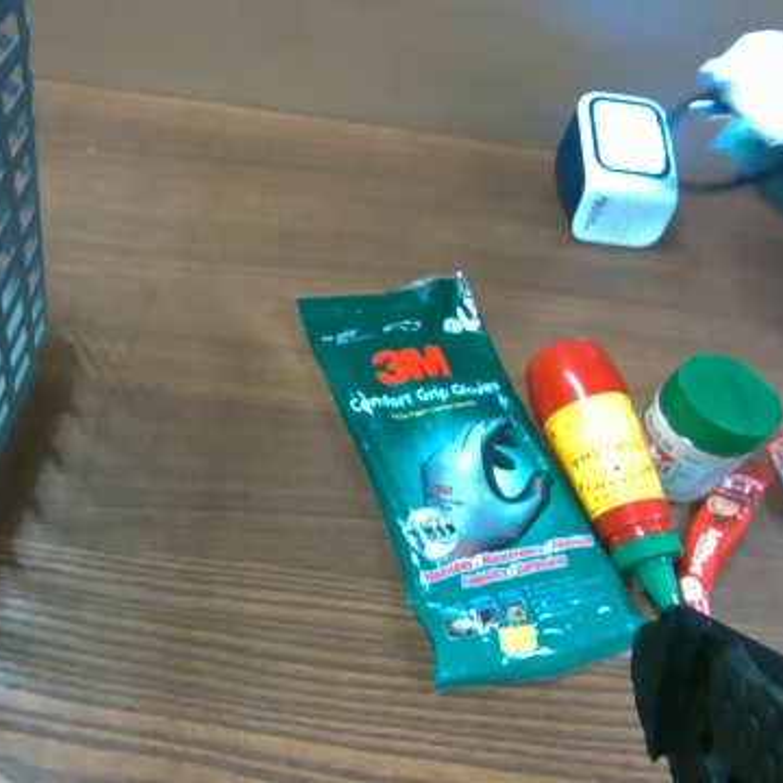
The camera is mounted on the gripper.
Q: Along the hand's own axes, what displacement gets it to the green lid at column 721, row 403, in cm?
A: The gripper should go 24.5 cm to the right, 12.1 cm down and 31.0 cm forward.
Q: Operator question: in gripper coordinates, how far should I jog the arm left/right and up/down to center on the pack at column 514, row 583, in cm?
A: The sideways and vertical offset from the gripper's axis to the pack at column 514, row 583 is 11.2 cm to the right and 20.0 cm down.
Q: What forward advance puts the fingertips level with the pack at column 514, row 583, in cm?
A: Roughly 24.0 cm.
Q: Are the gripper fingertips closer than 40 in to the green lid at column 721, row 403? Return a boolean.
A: true
